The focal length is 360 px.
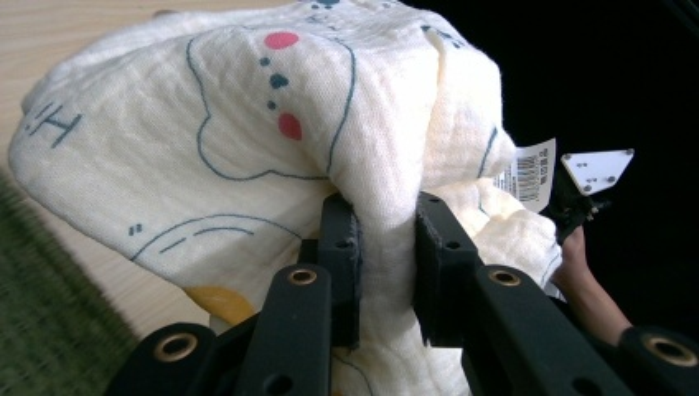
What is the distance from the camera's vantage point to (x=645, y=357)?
0.052 m

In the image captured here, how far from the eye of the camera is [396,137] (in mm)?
85

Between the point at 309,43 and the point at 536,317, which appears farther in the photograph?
the point at 309,43

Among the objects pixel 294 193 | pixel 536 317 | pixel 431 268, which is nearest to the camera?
pixel 536 317

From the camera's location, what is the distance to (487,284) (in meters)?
0.066

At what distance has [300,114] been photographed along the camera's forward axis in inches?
3.37

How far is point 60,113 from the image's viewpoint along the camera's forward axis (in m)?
0.089

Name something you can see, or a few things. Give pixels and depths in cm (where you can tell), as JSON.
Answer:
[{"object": "white barcode tag", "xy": [528, 172]}, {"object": "cloth", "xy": [248, 124], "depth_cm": 9.2}]

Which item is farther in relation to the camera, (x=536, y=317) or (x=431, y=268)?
(x=431, y=268)

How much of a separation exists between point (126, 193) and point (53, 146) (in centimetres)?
2.0

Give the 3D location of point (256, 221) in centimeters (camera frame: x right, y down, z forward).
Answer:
(-2.5, 0.7, 9.7)

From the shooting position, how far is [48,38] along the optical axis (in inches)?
12.47

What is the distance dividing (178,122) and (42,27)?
0.351 m

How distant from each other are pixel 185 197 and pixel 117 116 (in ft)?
0.084

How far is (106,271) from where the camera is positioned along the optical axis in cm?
24.9

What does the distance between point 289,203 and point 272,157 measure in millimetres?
13

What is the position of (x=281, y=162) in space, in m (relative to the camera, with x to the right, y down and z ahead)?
(-0.018, -0.009, 0.095)

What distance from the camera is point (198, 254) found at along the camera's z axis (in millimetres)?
96
